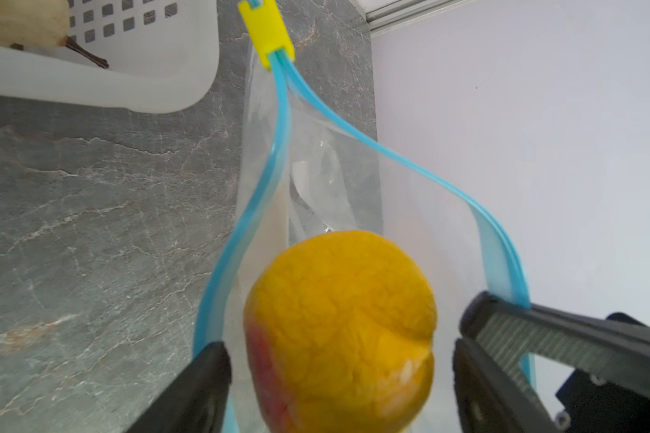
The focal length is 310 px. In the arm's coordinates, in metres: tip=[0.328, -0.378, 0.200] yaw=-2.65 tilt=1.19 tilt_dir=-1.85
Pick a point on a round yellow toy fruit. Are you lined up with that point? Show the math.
Round yellow toy fruit: pixel (340, 312)
Where the gripper would land, going straight down: (332, 362)
Gap right in the picture ≈ -0.013 m (measured in the arm's xy plane; from this camera angle, the point appears right of the landing spot)
Gap up in the picture ≈ 0.015 m
Picture right, in the arm's axes = (cos(yaw), sin(yaw)) = (cos(-2.65), sin(-2.65)) = (-0.882, -0.472)
Picture up, in the arm's axes = (-sin(yaw), cos(yaw)) = (0.472, -0.882)
Move = gap right * picture right + gap up * picture up = -0.013 * (-0.882, -0.472) + 0.015 * (0.472, -0.882) = (0.019, -0.007) m
New position = tip + move = (0.328, -0.378) + (0.019, -0.007) = (0.347, -0.385) m
Distance to move = sqrt(0.019^2 + (-0.007)^2) = 0.02025 m
Lined up (within 0.02 m)? 0.02025 >= 0.02, so no
